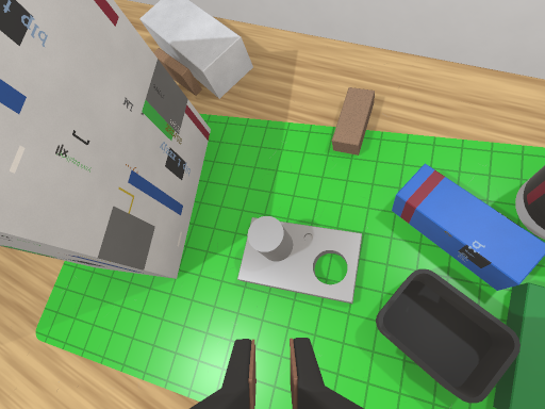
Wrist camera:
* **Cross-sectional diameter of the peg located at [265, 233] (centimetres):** 2.9
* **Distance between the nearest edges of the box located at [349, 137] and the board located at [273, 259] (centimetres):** 7.9
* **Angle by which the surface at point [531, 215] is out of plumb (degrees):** 1
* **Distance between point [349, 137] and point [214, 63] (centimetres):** 16.1
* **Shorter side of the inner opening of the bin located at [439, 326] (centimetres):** 4.9
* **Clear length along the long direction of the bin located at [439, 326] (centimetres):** 7.0
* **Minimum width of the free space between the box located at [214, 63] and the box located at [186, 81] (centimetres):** 0.5
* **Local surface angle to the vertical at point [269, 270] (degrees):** 90
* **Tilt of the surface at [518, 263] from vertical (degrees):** 90
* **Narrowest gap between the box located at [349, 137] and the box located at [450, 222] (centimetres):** 5.7
